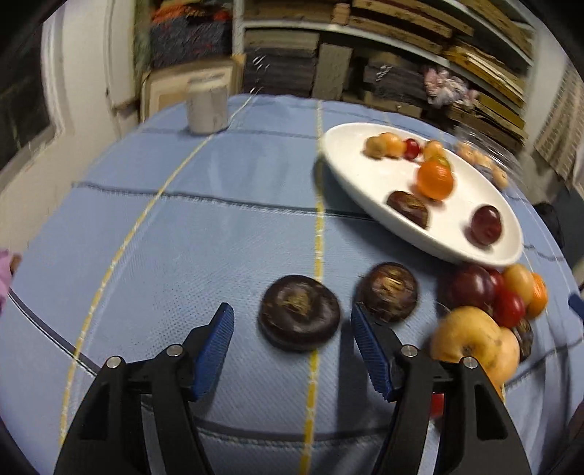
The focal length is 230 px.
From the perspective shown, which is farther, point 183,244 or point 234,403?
point 183,244

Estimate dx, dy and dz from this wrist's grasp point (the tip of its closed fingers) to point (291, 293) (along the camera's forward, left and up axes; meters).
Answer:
(-0.015, 0.001, 0.012)

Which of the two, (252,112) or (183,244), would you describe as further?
(252,112)

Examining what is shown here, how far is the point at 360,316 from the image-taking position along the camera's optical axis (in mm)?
104

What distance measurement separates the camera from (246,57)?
2.872 feet

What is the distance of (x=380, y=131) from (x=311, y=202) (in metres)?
0.188

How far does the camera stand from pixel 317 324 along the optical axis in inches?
4.21

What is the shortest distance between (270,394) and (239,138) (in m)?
0.299

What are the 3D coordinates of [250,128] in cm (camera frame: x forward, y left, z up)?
(30.8, 6.6, 18.7)

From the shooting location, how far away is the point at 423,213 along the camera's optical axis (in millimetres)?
155

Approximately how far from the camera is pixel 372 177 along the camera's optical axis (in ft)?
0.742

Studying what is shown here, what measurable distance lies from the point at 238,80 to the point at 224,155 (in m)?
1.054

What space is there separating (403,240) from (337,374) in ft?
0.406

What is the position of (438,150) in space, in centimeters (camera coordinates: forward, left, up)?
(23.2, -19.3, 13.0)

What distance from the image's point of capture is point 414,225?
0.131 metres

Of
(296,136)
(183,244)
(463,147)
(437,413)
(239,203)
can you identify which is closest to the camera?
(437,413)

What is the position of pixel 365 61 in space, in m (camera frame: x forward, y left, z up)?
(0.879, -0.401, 1.043)

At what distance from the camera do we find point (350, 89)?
1.144 metres

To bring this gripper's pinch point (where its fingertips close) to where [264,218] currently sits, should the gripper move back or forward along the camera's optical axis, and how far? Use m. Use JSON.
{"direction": "forward", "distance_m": 0.048}

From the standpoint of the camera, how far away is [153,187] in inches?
7.80

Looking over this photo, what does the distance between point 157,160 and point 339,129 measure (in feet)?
0.761

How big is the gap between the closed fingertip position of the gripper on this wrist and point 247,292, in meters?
0.030

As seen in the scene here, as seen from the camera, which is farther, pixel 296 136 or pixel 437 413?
pixel 296 136

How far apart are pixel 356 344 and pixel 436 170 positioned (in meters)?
0.185

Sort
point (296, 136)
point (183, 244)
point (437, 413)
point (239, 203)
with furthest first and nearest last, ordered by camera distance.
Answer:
point (296, 136) > point (239, 203) > point (183, 244) > point (437, 413)

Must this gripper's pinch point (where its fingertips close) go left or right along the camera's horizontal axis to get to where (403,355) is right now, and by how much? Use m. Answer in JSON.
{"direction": "right", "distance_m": 0.042}

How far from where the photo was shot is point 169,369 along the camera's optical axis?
0.062 m
